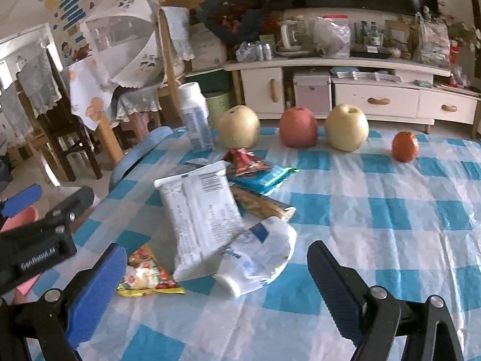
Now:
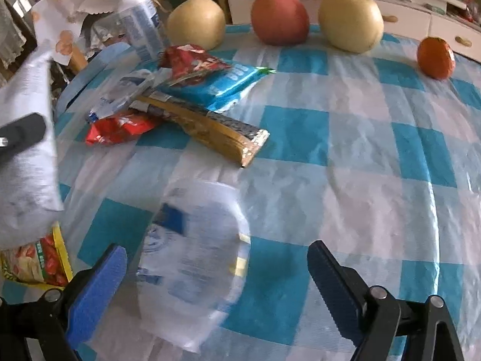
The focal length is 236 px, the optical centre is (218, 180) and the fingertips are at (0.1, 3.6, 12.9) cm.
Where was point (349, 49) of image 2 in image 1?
[344, 149]
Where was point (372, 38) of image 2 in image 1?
[359, 140]
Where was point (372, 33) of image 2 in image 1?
[360, 137]
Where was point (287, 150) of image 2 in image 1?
[306, 218]
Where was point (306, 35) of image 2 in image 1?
[316, 140]
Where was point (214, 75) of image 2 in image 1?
[262, 172]
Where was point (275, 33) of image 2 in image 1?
[296, 140]
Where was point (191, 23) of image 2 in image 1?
[238, 128]
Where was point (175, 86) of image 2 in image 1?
[237, 177]
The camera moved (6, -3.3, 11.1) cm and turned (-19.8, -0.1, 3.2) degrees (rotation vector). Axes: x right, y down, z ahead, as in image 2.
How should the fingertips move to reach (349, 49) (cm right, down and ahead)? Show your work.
In image 1: (344, 149)
Lens distortion: too large to triangulate
Depth by eye ~ 20.7 cm
Right of the camera ~ 14.9 cm
Down from the camera ~ -14.9 cm
From the fingertips = (right, down, depth) - fingertips = (14.9, -14.9, 20.7) - (0.1, 3.6, 12.9) = (14.8, -18.5, 7.8) cm
Would closing now pinch that exact spot? no
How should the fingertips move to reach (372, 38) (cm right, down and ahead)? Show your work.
In image 1: (359, 140)
Lens distortion: too large to triangulate
Depth by eye ~ 18.0 cm
Right of the camera ~ 16.6 cm
Down from the camera ~ -15.4 cm
From the fingertips = (right, down, depth) - fingertips = (16.6, -15.4, 18.0) - (0.1, 3.6, 12.9) = (16.5, -19.0, 5.1) cm
Would closing now pinch that exact spot? no
